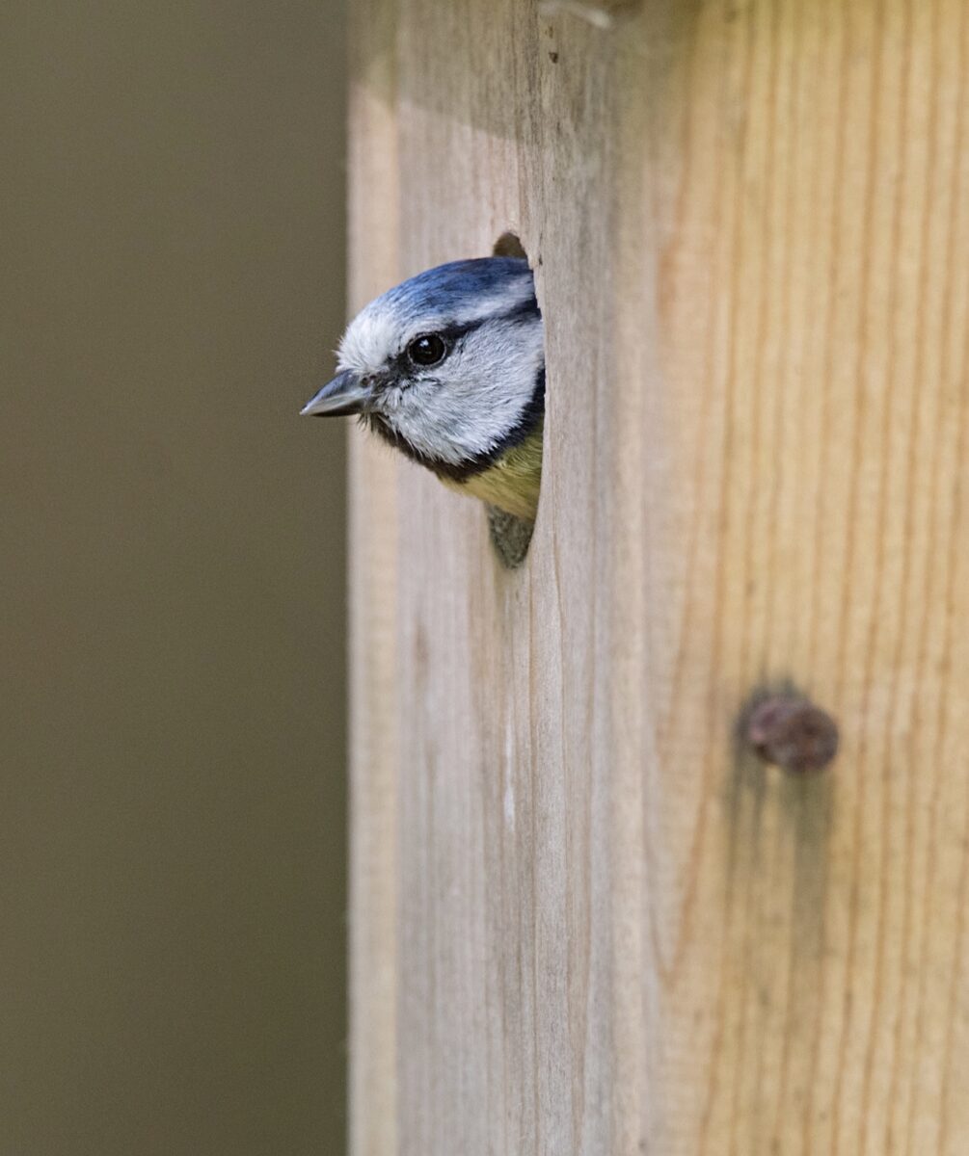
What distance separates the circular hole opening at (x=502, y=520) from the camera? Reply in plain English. I'd estimate 214 millimetres.
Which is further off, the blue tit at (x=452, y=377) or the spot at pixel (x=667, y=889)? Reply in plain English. The blue tit at (x=452, y=377), it's more distant.
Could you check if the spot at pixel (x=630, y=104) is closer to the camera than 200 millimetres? Yes.
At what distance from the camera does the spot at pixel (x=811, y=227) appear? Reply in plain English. I'd say 160 millimetres.
